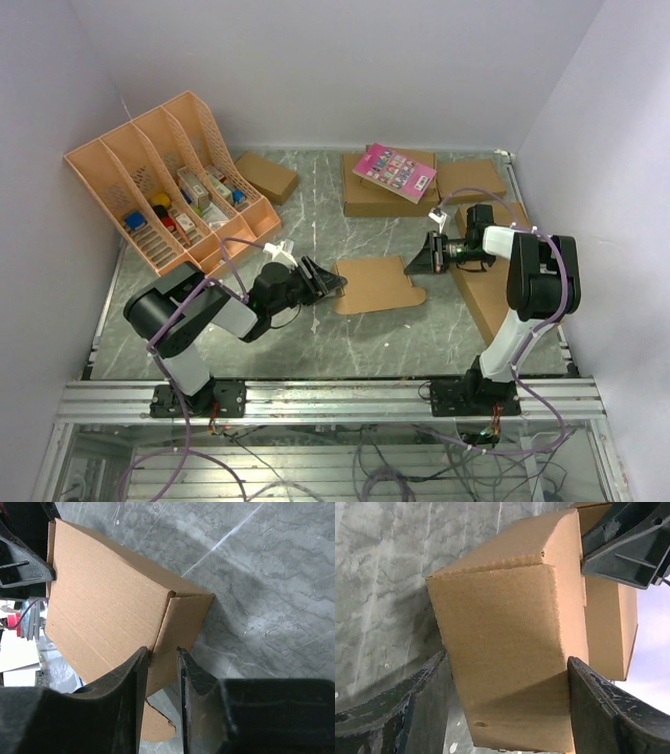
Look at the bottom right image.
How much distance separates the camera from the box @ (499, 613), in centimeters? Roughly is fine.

Its depth is about 13cm.

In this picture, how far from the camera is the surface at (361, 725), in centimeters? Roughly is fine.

I'd estimate 7cm.

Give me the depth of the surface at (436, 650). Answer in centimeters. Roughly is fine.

Estimated at 19cm.

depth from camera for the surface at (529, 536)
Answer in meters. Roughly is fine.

It's roughly 0.17m from the lens.

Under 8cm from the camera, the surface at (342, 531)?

no

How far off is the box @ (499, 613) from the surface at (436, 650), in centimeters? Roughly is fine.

I get 8cm.

